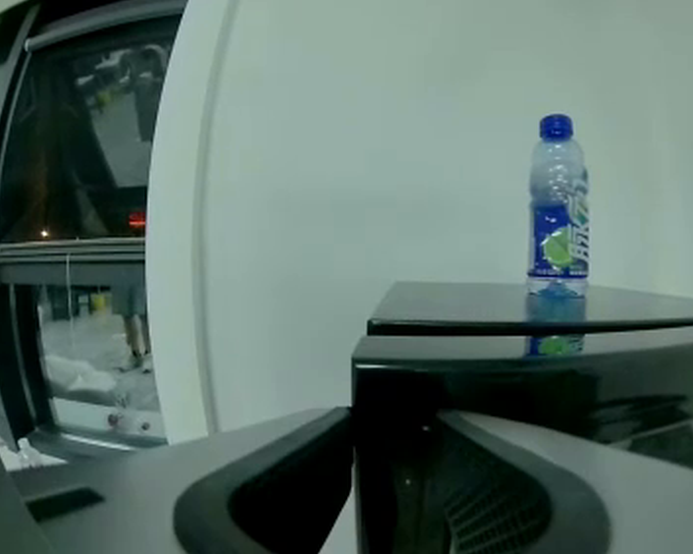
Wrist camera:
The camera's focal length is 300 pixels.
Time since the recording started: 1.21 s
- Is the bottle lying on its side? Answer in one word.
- No
- More than 20 centimetres between the camera and the point at column 491, row 354?
- No.
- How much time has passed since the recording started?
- 1.21 s have passed since the recording started.
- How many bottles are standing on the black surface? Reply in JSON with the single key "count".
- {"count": 1}
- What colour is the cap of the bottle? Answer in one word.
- Blue
